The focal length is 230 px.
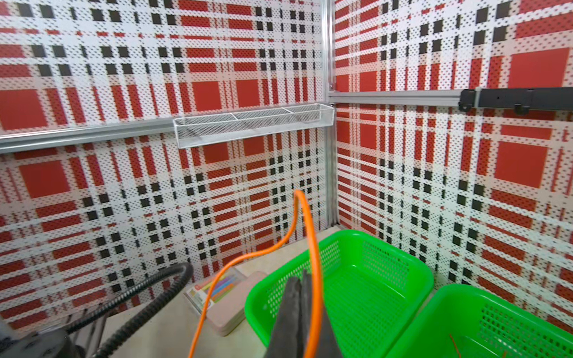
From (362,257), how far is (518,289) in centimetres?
32.7

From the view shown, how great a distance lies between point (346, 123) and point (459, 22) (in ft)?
1.301

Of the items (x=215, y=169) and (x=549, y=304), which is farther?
(x=215, y=169)

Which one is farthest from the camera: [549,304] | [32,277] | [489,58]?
[32,277]

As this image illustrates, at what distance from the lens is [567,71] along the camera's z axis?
0.307 m

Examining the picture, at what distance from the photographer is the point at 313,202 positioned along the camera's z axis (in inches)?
35.88

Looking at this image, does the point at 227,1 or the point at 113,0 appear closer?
the point at 113,0

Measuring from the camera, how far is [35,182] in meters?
0.547

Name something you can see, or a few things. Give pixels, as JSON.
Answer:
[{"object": "orange cable", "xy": [310, 234]}]

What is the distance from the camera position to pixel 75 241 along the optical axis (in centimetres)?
61.0

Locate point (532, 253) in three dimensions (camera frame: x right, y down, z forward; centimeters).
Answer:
(46.1, 13.0, 41.5)

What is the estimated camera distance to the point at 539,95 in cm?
31.5

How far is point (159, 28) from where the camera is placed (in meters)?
0.559

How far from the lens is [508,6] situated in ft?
1.126

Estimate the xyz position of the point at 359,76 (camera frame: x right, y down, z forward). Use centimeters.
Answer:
(22.2, -28.7, 66.7)

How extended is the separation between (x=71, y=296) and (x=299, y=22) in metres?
0.931

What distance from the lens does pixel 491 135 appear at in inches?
16.42

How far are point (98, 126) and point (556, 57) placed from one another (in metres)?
0.865
